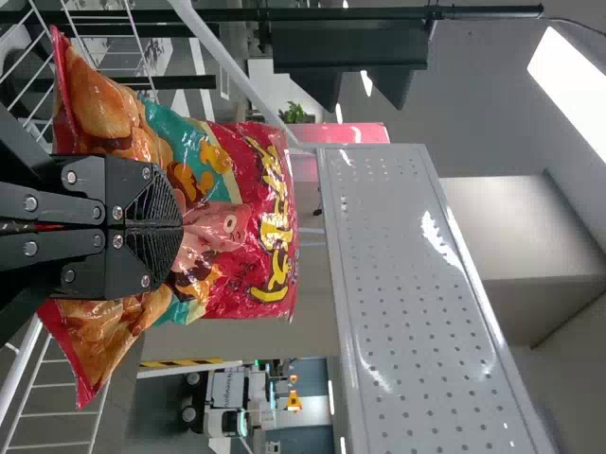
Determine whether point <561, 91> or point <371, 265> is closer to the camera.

point <371, 265>

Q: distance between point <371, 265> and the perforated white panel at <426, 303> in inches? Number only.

3.2

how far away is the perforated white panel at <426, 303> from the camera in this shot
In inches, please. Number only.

17.9

